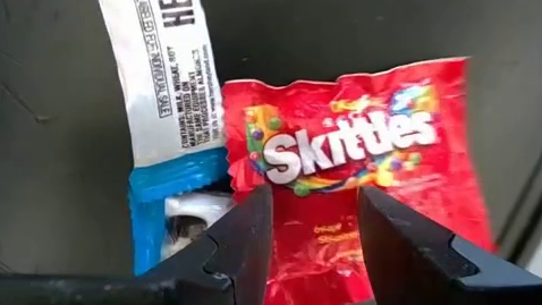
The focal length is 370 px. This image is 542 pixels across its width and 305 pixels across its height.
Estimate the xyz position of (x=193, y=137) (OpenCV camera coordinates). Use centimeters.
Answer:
(-2.3, -0.4, 10.8)

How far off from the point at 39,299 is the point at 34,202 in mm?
97

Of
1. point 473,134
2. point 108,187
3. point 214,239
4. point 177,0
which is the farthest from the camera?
point 473,134

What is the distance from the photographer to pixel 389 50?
4.98 inches

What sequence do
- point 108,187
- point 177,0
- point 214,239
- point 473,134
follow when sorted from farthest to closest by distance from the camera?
1. point 473,134
2. point 108,187
3. point 177,0
4. point 214,239

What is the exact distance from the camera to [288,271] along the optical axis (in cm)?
11.8

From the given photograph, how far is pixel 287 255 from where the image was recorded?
0.117 metres

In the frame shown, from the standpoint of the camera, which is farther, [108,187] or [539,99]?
[539,99]

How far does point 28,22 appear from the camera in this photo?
104 mm

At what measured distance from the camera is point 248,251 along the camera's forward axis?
7.3 cm

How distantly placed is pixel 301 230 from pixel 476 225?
6.2 centimetres

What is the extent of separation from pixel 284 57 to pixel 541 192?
0.125 m

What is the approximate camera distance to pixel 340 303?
4.79 inches

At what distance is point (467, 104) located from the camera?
0.138 metres

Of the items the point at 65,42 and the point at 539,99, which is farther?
the point at 539,99

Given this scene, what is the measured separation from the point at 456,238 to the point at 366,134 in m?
0.053

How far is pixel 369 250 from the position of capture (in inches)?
3.56

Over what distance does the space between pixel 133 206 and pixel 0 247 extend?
0.050 m

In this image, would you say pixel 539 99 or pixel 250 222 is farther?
pixel 539 99

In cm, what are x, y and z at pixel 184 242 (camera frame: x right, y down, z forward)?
(-2.7, 2.8, 11.6)

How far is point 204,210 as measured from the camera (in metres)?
0.113

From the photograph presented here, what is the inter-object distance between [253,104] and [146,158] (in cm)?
3.5

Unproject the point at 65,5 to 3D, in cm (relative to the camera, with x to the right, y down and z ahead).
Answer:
(-6.0, -4.3, 10.5)
